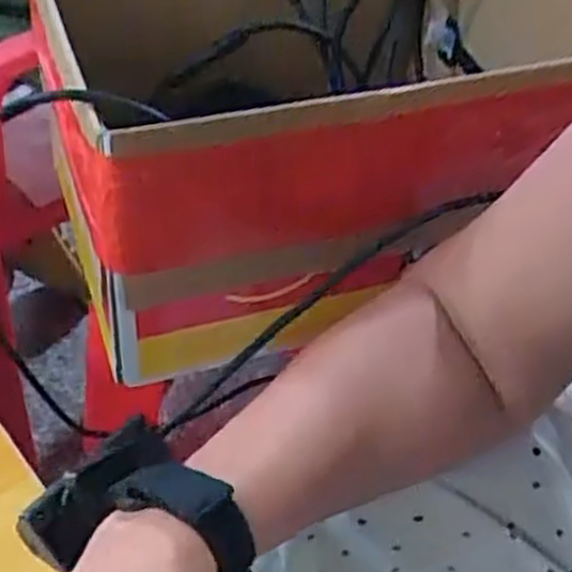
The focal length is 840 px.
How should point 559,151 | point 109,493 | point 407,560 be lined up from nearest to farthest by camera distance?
point 109,493, point 559,151, point 407,560

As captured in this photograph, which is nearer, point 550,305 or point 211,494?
point 211,494

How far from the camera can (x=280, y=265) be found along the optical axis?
46.1 cm

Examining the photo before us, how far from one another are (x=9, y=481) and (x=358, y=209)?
0.23 m

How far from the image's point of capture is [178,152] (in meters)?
0.38

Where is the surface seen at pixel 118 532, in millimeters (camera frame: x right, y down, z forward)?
(-61, 90, 298)

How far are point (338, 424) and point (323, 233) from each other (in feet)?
0.45

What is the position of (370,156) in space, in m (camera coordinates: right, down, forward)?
(0.041, -0.063, 0.428)

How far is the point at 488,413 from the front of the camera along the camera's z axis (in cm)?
39.1

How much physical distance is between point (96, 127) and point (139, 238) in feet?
0.20

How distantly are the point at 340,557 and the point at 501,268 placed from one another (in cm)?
18.5

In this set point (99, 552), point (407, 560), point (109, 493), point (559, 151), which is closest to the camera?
point (99, 552)

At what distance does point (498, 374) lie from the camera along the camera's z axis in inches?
15.18

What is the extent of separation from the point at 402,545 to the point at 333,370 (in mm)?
130

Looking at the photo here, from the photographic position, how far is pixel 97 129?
368mm

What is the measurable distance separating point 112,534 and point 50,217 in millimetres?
567

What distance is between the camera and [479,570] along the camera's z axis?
450 millimetres

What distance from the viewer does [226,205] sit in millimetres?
412

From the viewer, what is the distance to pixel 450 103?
1.388 feet

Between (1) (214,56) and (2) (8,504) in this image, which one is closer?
(2) (8,504)

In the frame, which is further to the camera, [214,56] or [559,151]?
[214,56]

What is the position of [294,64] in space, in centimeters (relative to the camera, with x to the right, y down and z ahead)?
(0.5, -14.4, 57.2)

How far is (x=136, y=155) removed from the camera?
37.1cm
